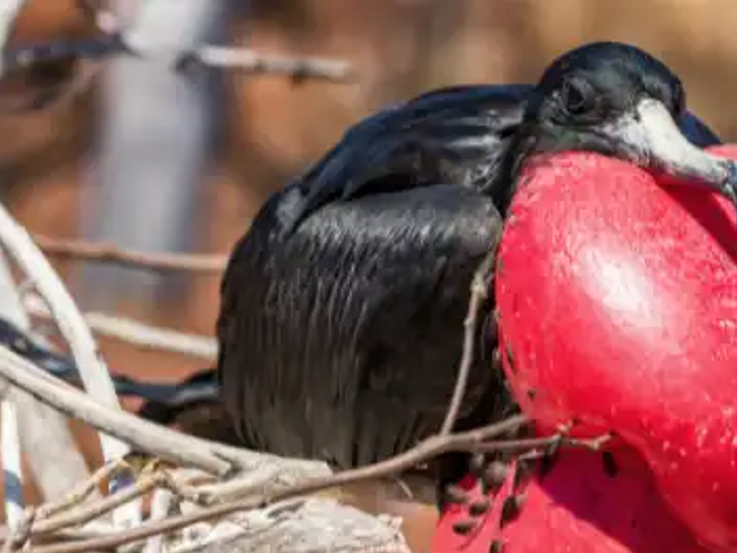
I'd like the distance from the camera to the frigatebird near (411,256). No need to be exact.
About 1.7 m.
